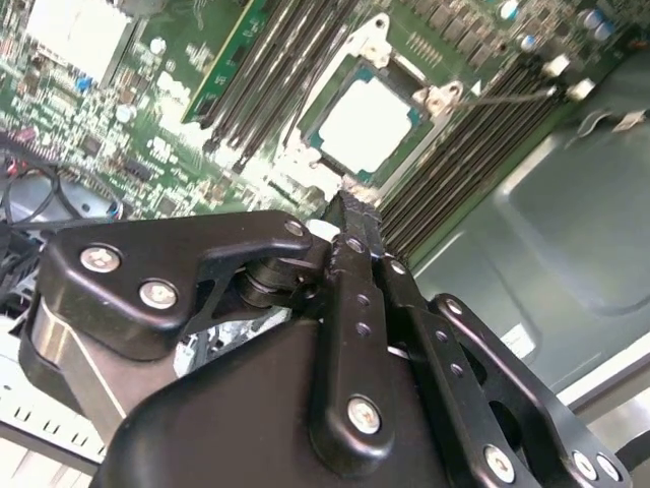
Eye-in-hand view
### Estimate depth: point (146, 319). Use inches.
2.5 inches.

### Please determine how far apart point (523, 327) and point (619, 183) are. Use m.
0.080 meters.

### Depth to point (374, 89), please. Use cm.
22.5 centimeters.

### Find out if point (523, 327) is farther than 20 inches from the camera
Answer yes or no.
No.

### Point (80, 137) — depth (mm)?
251 millimeters.

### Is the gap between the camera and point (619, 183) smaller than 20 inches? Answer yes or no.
Yes.

